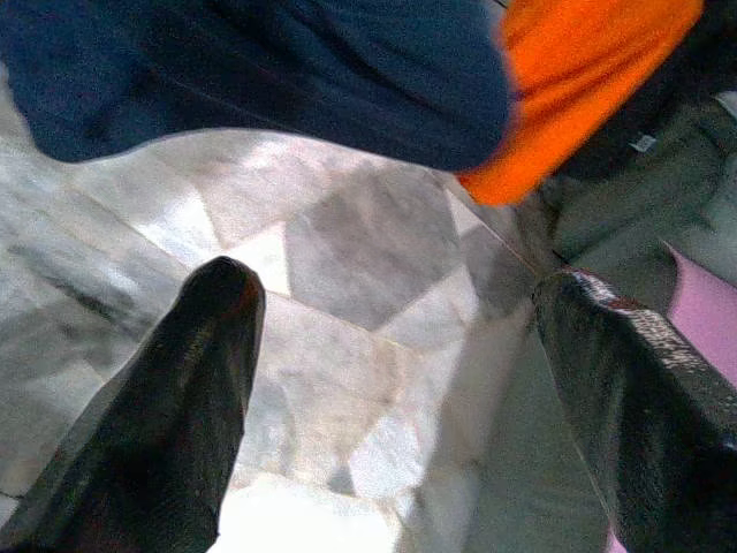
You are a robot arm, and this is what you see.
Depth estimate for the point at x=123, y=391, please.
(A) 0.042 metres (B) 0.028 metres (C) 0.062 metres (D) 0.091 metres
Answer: (C)
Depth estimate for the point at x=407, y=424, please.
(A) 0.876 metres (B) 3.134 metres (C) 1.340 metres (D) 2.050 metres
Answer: (A)
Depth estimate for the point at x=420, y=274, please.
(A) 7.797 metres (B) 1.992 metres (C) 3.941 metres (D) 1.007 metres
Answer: (D)
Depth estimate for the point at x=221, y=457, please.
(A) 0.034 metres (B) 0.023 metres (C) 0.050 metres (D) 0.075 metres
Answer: (D)
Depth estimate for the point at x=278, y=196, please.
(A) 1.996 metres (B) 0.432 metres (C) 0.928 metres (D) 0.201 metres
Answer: (C)
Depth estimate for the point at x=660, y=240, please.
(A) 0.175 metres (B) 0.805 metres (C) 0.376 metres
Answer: (B)
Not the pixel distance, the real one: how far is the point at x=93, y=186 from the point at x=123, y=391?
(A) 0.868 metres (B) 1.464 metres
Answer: (A)
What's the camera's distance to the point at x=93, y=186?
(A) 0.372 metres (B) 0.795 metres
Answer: (B)
